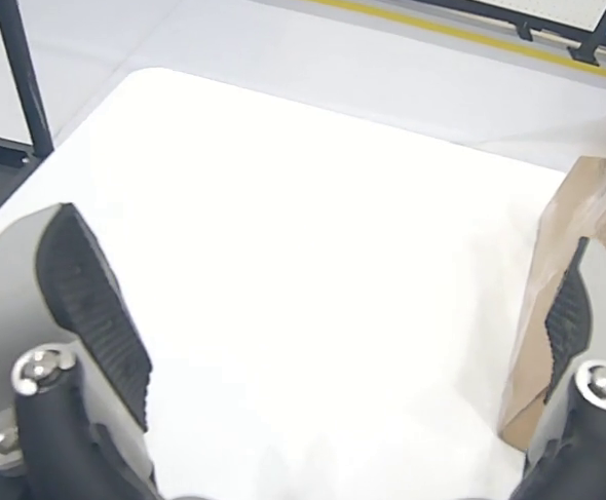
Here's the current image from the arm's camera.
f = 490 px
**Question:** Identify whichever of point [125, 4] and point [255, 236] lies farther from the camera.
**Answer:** point [125, 4]

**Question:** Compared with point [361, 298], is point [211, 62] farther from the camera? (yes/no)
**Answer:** Yes.

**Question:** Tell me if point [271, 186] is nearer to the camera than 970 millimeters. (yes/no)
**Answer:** Yes.

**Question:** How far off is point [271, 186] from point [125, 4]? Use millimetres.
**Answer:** 1818

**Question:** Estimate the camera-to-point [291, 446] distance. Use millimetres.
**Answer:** 283

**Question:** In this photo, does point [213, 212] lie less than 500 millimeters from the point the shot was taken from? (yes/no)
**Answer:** Yes.

